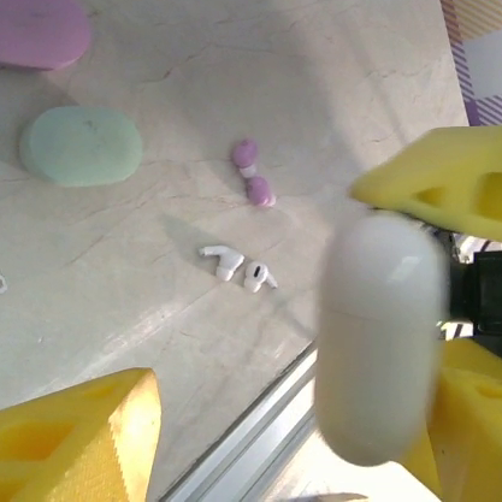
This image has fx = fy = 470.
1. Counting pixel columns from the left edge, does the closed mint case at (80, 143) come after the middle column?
no
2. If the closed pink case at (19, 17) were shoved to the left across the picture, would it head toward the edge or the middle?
the edge
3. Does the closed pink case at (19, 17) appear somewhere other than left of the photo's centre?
no
